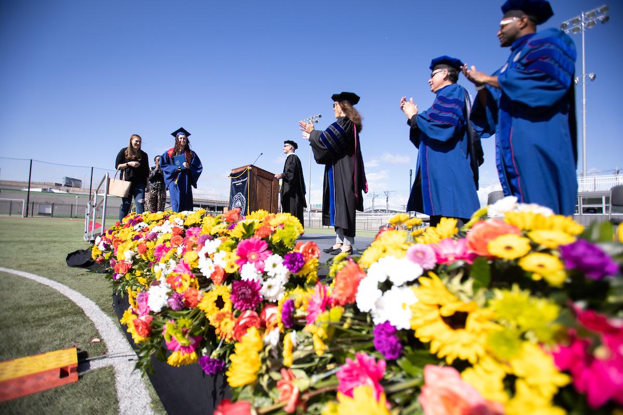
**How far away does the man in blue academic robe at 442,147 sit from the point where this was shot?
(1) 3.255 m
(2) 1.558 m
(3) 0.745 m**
(1) 3.255 m

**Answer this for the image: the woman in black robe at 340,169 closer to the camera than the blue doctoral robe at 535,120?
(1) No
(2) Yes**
(1) No

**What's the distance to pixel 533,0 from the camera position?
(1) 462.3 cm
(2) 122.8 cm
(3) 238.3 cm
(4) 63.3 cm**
(3) 238.3 cm

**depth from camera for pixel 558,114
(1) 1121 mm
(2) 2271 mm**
(2) 2271 mm

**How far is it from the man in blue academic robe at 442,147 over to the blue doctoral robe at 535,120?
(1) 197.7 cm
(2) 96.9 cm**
(2) 96.9 cm

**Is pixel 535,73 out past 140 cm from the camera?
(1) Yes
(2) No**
(1) Yes

